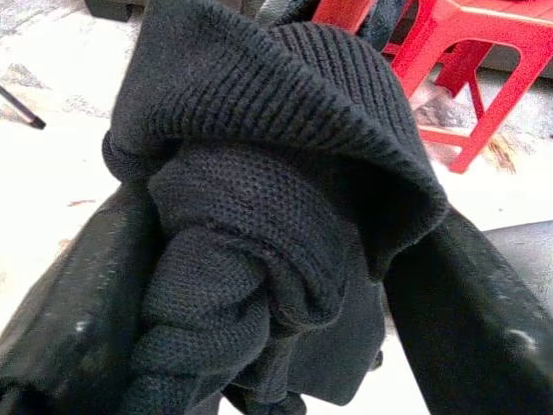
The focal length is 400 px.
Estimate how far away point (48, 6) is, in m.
1.261
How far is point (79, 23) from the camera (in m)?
1.232
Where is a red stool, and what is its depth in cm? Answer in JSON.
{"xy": [468, 19], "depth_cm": 74.9}
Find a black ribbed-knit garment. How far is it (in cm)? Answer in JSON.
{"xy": [271, 140], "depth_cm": 5.9}
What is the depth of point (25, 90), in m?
1.063
